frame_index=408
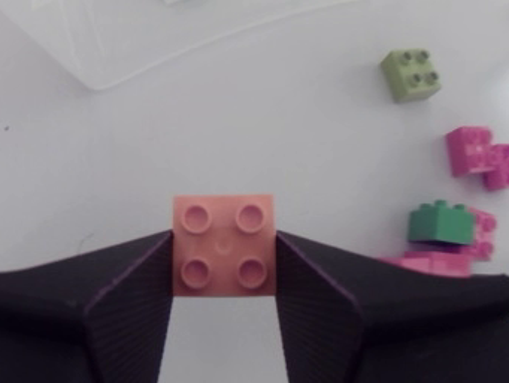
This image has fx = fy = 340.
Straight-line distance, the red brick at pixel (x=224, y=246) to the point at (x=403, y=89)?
About 6.5 inches, straight-line.
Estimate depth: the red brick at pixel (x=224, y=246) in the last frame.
3.9 inches from the camera.
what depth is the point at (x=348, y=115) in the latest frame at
8.0 inches.
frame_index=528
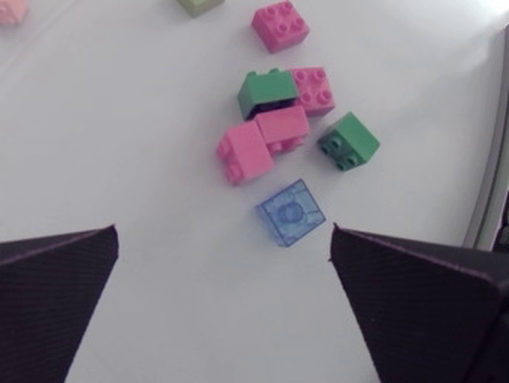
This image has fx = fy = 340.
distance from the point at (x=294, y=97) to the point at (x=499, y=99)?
I get 11.1 inches.
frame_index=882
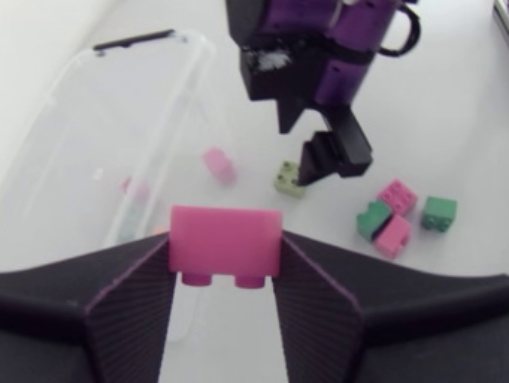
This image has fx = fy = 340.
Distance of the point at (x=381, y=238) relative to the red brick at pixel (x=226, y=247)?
About 9.1 inches, straight-line.
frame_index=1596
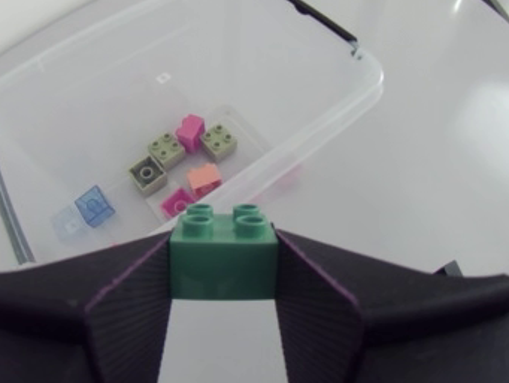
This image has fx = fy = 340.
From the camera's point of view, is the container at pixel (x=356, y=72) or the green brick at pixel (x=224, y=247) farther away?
I think the container.
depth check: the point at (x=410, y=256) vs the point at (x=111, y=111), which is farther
The point at (x=410, y=256).
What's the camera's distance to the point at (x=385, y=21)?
Close to 21.3 inches.
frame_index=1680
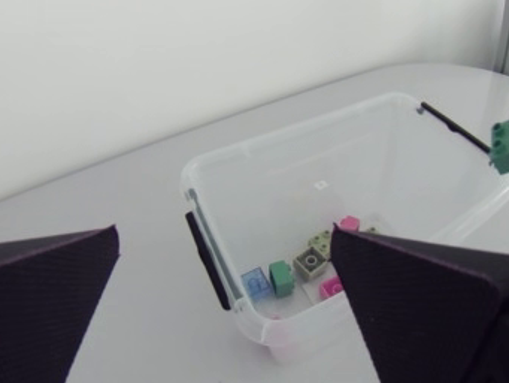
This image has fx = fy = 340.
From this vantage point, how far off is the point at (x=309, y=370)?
Roughly 12.9 inches from the viewpoint.
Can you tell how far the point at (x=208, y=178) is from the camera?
12.7 inches, roughly.
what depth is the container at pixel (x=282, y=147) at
Somewhere near 13.5 inches.
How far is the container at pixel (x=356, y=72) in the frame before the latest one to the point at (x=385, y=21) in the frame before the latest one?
Straight line: 15.6 inches.
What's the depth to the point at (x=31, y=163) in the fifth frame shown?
I'd estimate 21.8 inches.
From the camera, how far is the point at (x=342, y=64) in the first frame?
Its depth is about 8.2 inches.
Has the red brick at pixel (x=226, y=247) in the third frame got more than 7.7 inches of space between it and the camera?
No
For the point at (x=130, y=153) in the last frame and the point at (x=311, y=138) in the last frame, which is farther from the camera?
My answer is the point at (x=130, y=153) in the last frame.
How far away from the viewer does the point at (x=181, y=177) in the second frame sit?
Looks like 8.5 inches.
